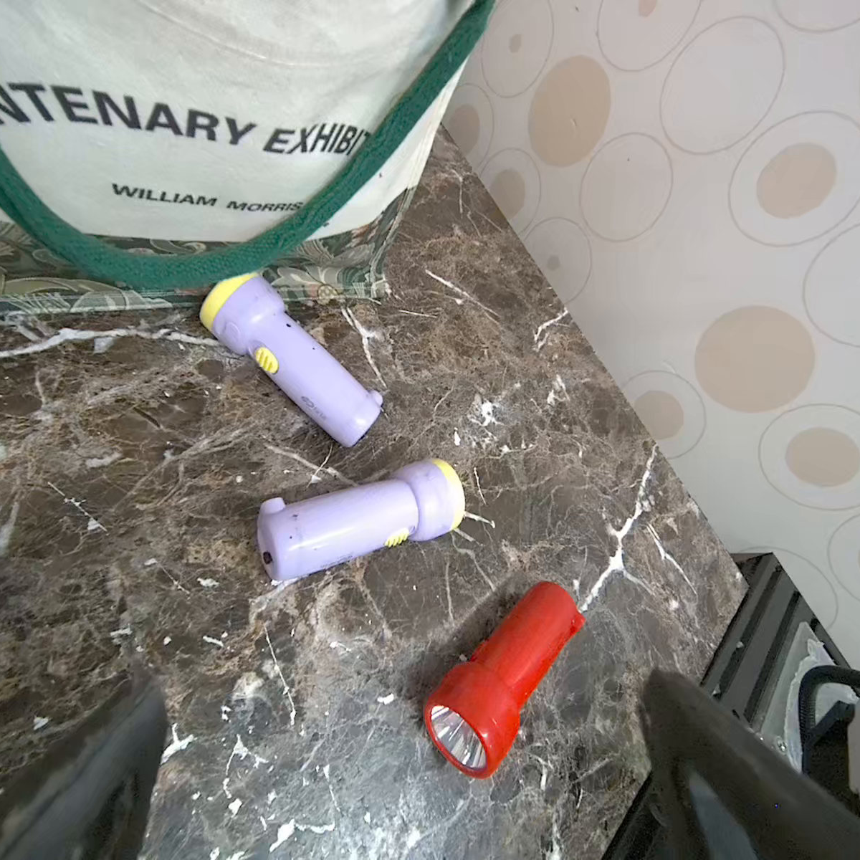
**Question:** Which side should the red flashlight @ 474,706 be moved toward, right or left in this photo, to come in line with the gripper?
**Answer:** left

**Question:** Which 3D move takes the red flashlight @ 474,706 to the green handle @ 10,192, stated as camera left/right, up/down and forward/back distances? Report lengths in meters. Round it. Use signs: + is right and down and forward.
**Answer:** -0.15, -0.20, -0.10

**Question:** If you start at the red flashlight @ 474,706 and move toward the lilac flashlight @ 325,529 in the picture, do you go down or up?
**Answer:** up

